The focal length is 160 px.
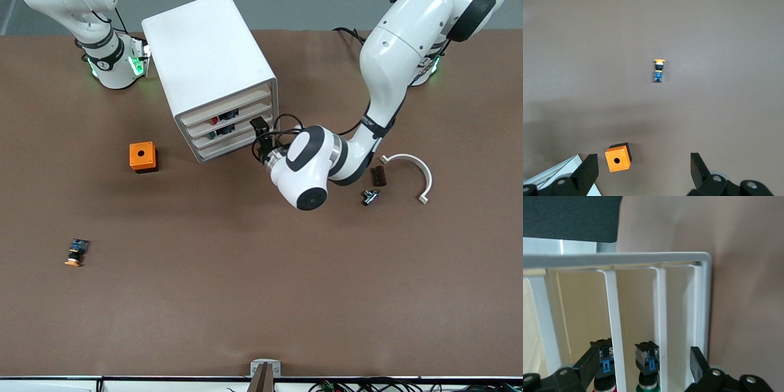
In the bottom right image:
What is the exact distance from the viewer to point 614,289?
0.594 ft

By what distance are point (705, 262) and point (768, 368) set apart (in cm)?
16.0

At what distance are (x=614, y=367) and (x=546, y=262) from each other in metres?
0.168

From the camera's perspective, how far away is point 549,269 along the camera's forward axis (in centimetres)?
13.9

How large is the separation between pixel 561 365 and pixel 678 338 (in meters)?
0.206

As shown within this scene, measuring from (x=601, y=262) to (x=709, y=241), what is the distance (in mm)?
175

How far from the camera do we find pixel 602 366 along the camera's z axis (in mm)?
225

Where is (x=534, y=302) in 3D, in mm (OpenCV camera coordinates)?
(-108, 6, 140)

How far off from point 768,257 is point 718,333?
128 mm

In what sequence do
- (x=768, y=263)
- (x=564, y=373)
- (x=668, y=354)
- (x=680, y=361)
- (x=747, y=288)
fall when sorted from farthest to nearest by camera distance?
(x=668, y=354) > (x=680, y=361) > (x=747, y=288) > (x=768, y=263) > (x=564, y=373)

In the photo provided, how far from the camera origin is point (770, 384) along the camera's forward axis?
192 mm

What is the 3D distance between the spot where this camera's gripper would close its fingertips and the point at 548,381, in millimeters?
85

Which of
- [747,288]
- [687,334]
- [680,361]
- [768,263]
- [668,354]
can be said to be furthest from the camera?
[668,354]

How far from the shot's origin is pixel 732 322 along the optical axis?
0.747 feet

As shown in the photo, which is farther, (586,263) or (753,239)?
(753,239)

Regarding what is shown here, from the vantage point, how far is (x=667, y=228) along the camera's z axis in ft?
1.101

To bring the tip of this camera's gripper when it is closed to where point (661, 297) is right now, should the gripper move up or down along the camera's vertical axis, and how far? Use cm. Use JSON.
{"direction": "up", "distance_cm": 6.0}

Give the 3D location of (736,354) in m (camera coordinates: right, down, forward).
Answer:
(0.118, 0.086, 0.228)

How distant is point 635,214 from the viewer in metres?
0.453

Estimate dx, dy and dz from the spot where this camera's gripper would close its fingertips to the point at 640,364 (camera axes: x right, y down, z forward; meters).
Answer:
(-0.012, 0.043, 0.078)

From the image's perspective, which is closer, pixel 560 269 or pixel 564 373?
pixel 564 373

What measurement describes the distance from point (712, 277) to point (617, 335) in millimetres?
168

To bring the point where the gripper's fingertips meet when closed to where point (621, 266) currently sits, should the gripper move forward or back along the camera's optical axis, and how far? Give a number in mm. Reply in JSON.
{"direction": "forward", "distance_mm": 19}

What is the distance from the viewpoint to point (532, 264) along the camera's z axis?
12.6 centimetres

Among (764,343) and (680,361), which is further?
(680,361)

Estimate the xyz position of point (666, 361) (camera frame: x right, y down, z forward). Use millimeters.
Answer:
(17, 95, 228)

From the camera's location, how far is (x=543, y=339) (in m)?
0.149
